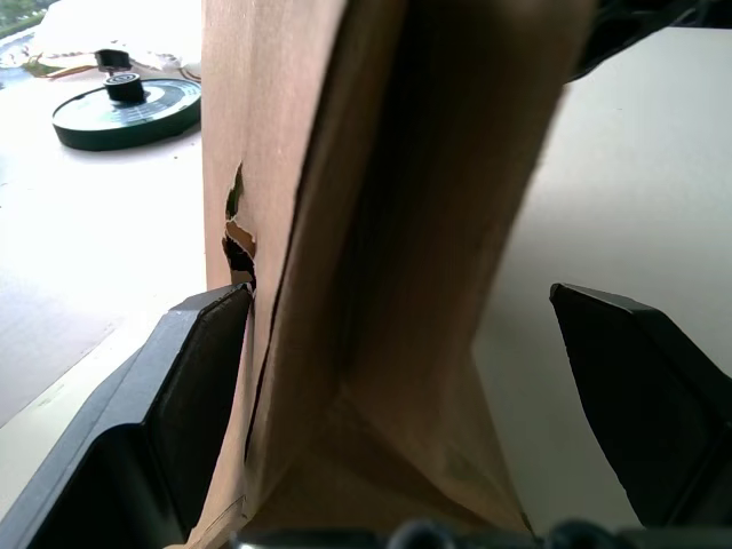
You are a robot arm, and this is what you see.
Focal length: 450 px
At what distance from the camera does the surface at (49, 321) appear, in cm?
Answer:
18 cm
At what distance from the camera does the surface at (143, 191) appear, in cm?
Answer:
27 cm
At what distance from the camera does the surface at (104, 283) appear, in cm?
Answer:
20 cm
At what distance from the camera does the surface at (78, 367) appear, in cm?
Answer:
16 cm
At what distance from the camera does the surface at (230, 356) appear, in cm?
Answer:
8 cm
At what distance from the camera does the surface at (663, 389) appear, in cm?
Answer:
7 cm
